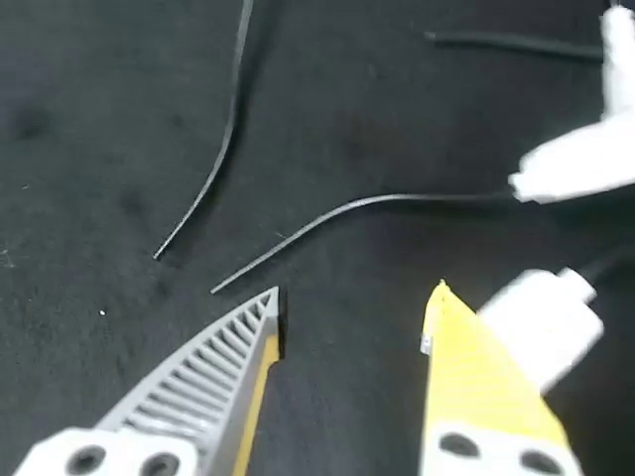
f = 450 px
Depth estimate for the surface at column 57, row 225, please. 210 millimeters
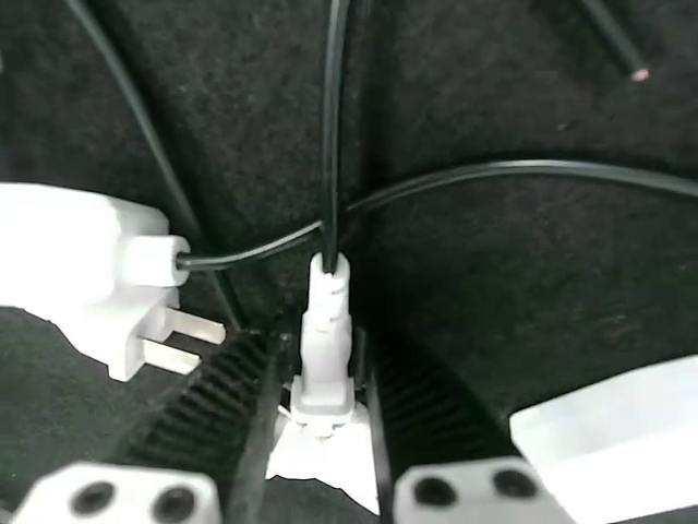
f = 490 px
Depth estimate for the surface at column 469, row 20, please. 74 millimeters
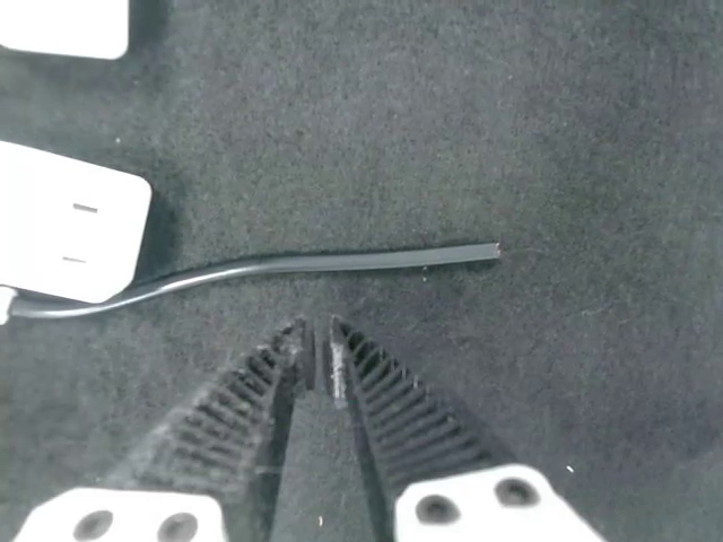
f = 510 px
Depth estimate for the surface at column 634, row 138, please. 147 millimeters
